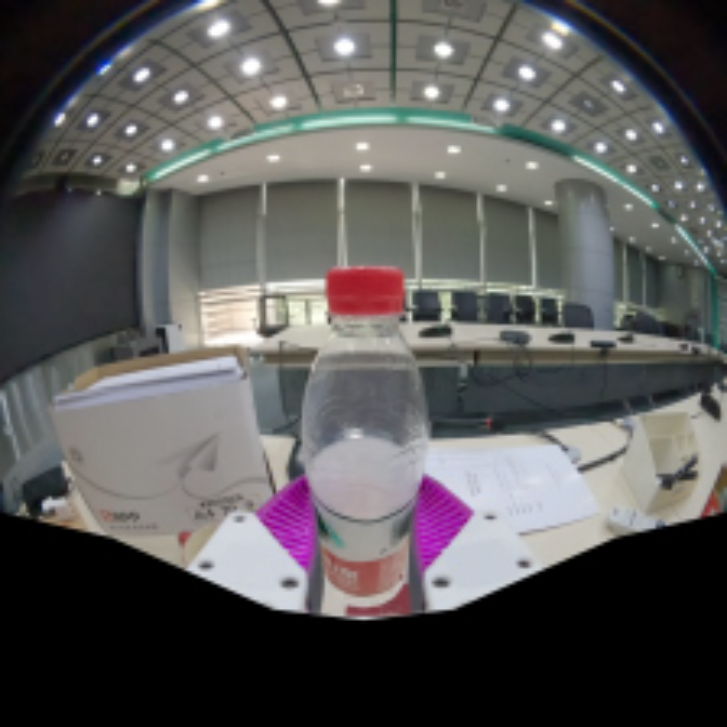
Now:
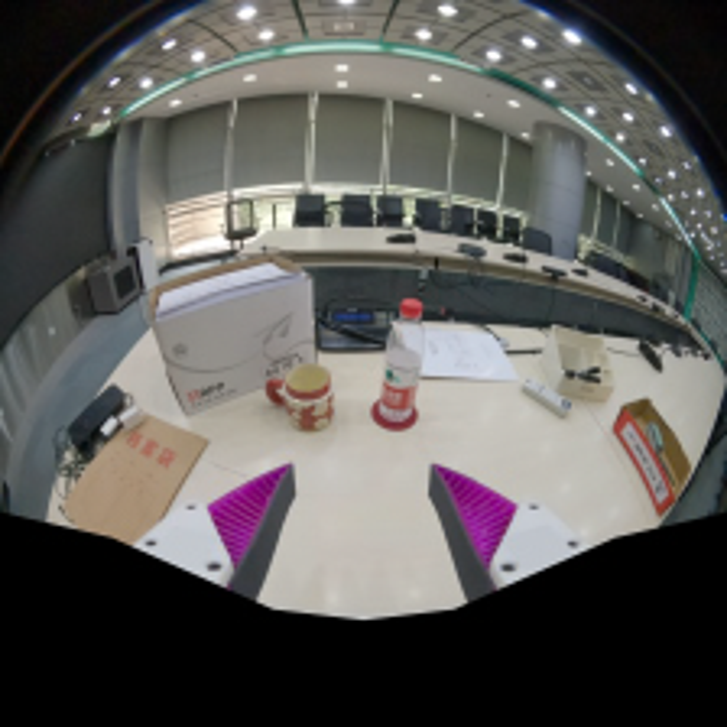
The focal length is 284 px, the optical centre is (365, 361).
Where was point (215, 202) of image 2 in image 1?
[249, 295]
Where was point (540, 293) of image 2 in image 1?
[591, 373]
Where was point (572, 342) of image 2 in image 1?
[662, 431]
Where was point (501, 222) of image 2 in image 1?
[538, 305]
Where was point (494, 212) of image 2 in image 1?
[531, 296]
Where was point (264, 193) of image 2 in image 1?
[299, 289]
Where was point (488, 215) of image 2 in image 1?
[525, 300]
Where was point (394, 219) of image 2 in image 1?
[431, 315]
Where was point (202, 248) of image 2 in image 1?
[236, 341]
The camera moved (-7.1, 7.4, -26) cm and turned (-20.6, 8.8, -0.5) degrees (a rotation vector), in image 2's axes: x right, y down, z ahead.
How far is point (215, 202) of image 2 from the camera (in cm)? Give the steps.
In image 1: (249, 295)
Lens distortion: too large to triangulate
Depth ≈ 377.4 cm
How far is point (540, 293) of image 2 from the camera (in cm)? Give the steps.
In image 1: (591, 373)
Lens distortion: too large to triangulate
Depth ≈ 213.2 cm
